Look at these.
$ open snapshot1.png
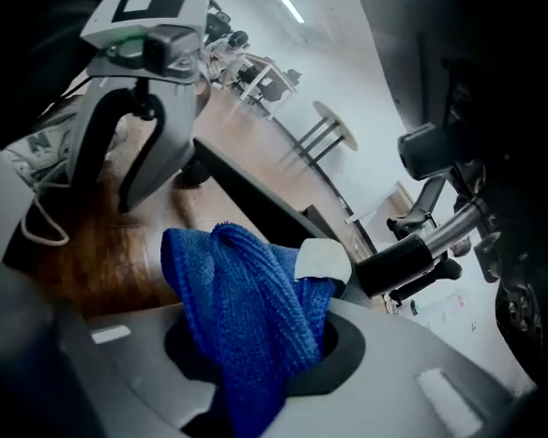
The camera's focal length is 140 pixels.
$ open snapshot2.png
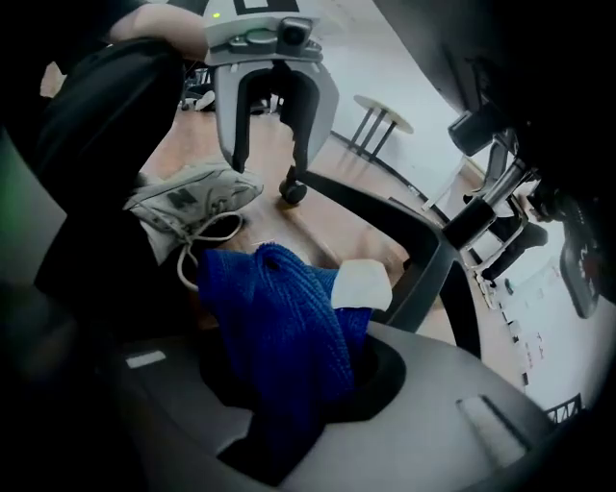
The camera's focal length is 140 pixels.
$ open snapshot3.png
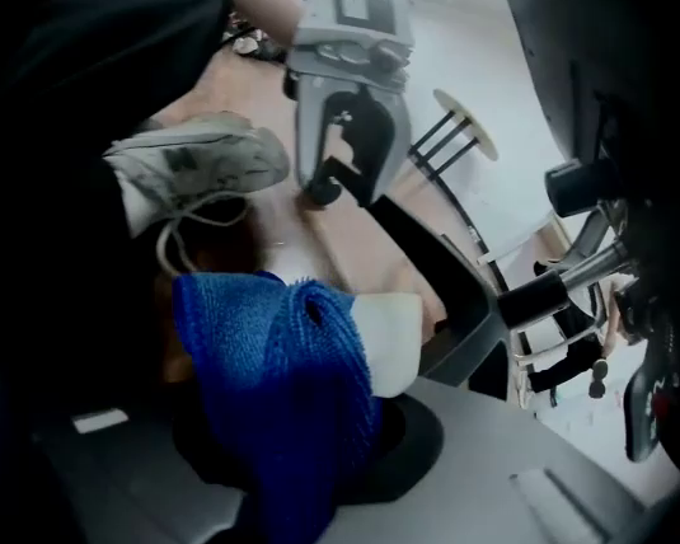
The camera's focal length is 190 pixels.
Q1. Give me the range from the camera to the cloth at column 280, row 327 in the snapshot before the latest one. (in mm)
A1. About 60 mm

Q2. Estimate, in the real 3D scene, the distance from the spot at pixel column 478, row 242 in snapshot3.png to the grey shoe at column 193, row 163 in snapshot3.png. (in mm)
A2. About 2610 mm

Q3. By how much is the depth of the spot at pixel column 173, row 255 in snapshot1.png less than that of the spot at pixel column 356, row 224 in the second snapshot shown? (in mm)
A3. 365 mm

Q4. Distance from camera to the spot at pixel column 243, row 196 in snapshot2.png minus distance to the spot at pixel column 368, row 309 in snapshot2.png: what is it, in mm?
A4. About 140 mm

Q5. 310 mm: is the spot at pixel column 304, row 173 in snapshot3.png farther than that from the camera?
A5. No

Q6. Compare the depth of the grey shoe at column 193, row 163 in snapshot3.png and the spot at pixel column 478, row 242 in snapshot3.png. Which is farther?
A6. The spot at pixel column 478, row 242 in snapshot3.png

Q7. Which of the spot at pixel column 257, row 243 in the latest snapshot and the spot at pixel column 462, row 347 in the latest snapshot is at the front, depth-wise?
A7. The spot at pixel column 462, row 347 in the latest snapshot

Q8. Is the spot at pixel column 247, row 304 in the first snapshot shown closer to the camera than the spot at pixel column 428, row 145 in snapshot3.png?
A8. Yes

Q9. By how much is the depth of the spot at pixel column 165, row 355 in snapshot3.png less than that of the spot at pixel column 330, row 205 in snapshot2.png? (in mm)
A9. 324 mm

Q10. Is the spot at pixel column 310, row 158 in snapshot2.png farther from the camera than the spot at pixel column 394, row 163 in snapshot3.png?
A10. No

